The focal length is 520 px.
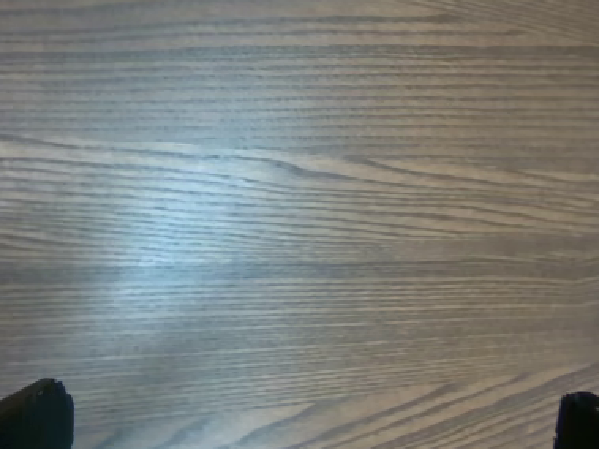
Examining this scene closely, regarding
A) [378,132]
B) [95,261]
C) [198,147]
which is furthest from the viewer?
[378,132]

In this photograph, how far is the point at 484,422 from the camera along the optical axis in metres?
0.38

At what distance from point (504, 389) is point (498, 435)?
3.5cm

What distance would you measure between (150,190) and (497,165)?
0.874ft

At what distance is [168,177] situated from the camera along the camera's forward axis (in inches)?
12.23

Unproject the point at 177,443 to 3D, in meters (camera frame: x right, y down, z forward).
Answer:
(-0.071, 0.128, 0.301)

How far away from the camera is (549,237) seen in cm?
42.0

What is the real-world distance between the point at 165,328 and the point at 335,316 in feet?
0.36

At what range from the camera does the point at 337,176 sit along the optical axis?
0.35 m

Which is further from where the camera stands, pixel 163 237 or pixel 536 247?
pixel 536 247

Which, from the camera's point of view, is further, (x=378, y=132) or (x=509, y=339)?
(x=509, y=339)

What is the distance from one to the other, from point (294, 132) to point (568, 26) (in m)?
0.29

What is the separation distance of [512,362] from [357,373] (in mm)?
137

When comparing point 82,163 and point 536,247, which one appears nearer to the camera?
point 82,163

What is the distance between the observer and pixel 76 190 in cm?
29.1

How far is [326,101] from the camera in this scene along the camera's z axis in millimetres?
353

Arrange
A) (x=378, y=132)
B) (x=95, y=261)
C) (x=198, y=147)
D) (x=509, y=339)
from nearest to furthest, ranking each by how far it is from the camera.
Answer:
(x=95, y=261), (x=198, y=147), (x=378, y=132), (x=509, y=339)

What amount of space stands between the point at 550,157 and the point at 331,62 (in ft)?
0.69

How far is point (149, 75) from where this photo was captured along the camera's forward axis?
1.020 feet

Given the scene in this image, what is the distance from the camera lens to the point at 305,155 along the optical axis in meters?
0.34

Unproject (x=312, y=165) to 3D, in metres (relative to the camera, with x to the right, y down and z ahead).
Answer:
(0.009, -0.040, 0.346)

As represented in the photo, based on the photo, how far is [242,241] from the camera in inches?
12.76

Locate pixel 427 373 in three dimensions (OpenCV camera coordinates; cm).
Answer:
(9.3, 10.8, 36.7)
